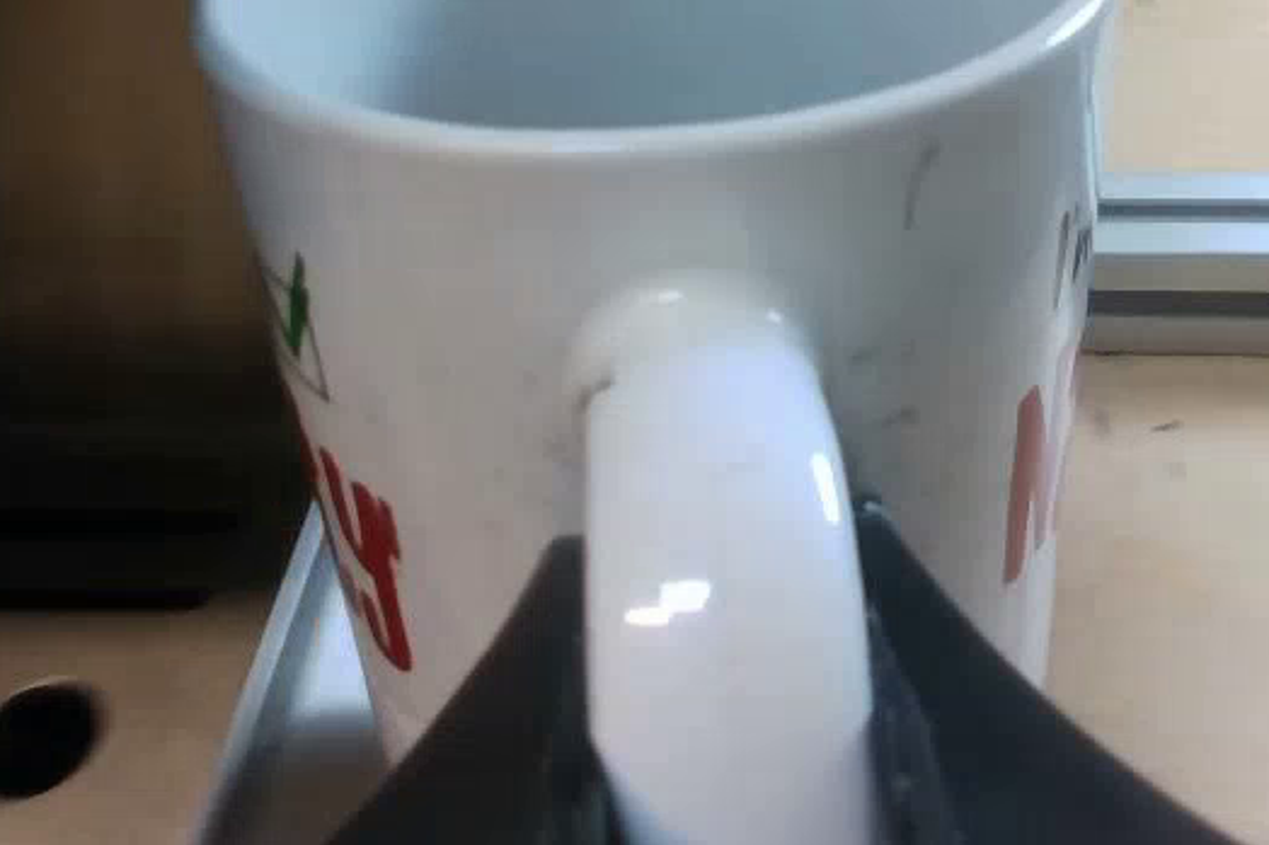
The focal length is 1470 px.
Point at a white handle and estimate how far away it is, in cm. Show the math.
Pixel: (730, 691)
Edge pixels: (586, 571), (855, 562)
Size in pixels = √((855 − 586)² + (571 − 562)²) = 269 px
True size ≈ 1.7 cm
Distance from the camera = focal length × true size / size in pixels = 1470 × 1.7 / 269 = 9.3 cm
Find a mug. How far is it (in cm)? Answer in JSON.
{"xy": [659, 141], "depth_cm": 10.6}
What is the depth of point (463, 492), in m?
0.124
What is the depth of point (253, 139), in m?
0.121
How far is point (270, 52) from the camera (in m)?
0.139
